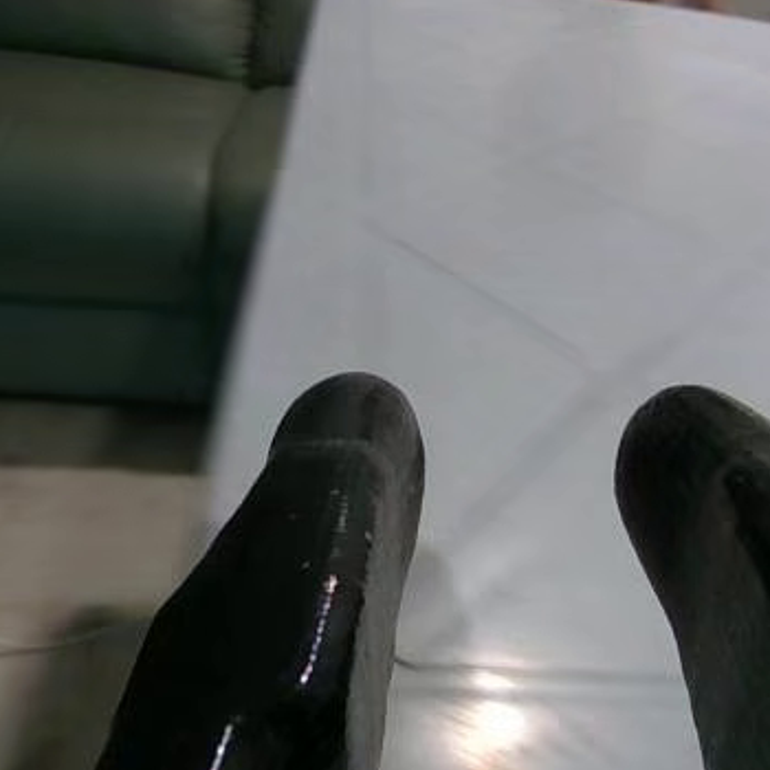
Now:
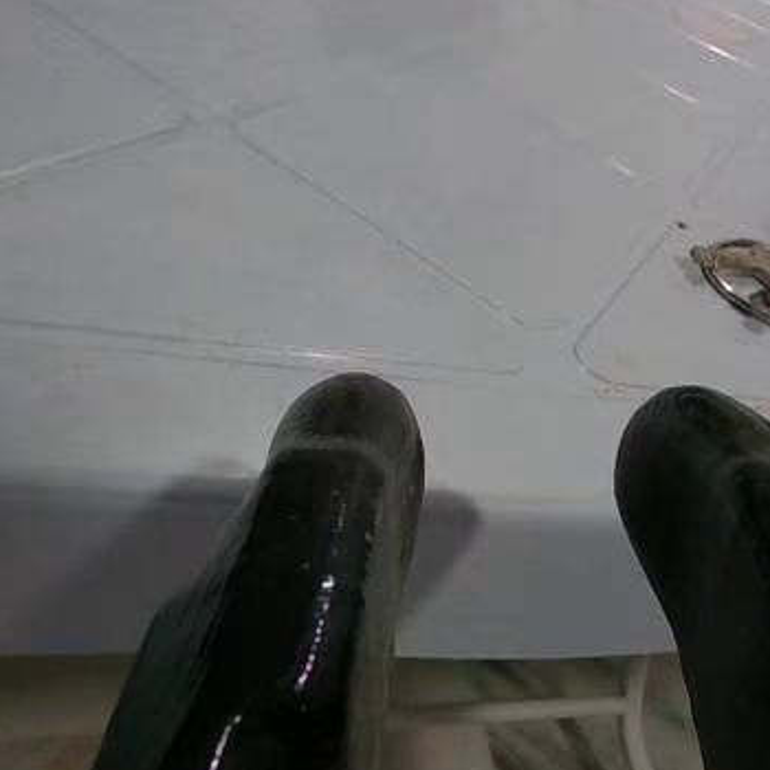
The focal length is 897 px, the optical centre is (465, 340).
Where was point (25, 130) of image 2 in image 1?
[476, 416]
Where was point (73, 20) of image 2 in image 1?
[449, 268]
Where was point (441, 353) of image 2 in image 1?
out of view
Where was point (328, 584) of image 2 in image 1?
on the gripper
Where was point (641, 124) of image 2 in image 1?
out of view
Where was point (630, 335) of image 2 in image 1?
out of view
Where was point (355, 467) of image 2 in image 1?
on the gripper
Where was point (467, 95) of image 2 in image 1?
out of view
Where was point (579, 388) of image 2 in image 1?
out of view
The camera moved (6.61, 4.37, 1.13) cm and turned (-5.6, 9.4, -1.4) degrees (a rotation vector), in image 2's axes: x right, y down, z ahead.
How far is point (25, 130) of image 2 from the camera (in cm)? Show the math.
Match in image 1: (476, 416)
Lens distortion: small
Corrected for the turn = (476, 416) rotated by (5.6, -9.4, 1.4) degrees = (327, 327)
Parallax in x = 327 - 25 = 302 px
Pixels from centre = 327 - 465 = -138 px
Depth = (focal length · move right - pixels from centre · move ahead) / parallax = (897 · 6.61 - (-138) · 1.13) / 302 = (5929.17 - (-155.94)) / 302 = 6085.11 / 302 = 20.1 cm
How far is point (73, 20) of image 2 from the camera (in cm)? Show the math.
Match in image 1: (449, 268)
Lens distortion: small
Corrected for the turn = (449, 268) rotated by (5.6, -9.4, 1.4) degrees = (302, 174)
Parallax in x = 302 - 73 = 229 px
Pixels from centre = 302 - 465 = -163 px
Depth = (focal length · move right - pixels from centre · move ahead) / parallax = (897 · 6.61 - (-163) · 1.13) / 229 = (5929.17 - (-184.19)) / 229 = 6113.36 / 229 = 26.7 cm
